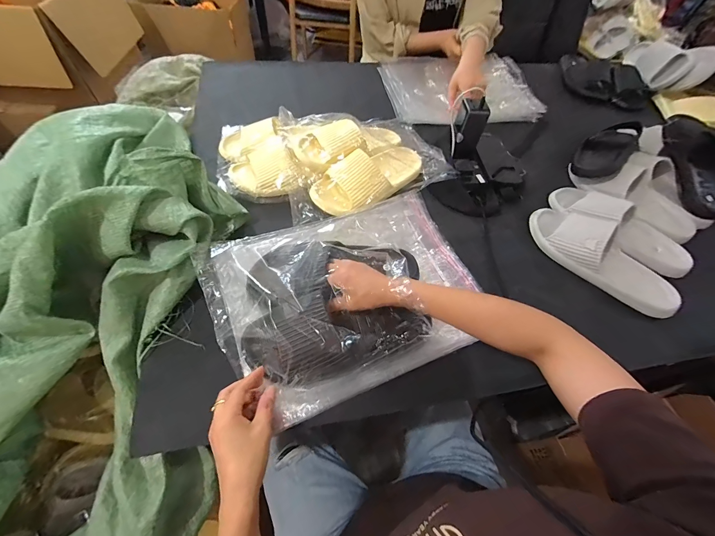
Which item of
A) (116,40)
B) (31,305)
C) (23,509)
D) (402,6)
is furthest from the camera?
(116,40)

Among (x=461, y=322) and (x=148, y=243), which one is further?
(x=148, y=243)

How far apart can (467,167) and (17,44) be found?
2.086m

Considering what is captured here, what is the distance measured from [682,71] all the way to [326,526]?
1487 millimetres

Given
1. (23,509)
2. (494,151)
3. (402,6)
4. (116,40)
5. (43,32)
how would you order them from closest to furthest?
(23,509) < (494,151) < (402,6) < (43,32) < (116,40)

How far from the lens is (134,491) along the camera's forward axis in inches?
17.68

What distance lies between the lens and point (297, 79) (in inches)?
34.03

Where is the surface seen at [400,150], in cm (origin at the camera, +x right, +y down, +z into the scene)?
(9.1, -25.0, 65.5)

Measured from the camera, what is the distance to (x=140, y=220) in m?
0.454

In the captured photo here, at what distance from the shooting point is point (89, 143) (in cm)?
54.5

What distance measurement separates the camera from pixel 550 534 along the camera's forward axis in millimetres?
236

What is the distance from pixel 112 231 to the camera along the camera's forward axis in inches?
17.35

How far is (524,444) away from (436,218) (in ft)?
3.002

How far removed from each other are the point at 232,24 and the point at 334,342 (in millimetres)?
2481

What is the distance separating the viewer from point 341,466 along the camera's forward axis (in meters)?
0.625

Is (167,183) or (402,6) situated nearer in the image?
(167,183)

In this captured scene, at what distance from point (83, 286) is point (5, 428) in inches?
8.99

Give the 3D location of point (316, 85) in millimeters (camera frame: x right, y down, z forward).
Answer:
(-113, -508, 864)

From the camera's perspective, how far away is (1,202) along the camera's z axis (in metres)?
0.504

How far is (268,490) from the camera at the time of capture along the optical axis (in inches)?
22.89

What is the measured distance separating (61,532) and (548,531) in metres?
0.692

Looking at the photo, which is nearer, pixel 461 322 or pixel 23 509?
pixel 461 322

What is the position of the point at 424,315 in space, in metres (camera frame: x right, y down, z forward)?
(0.091, 0.064, 0.421)
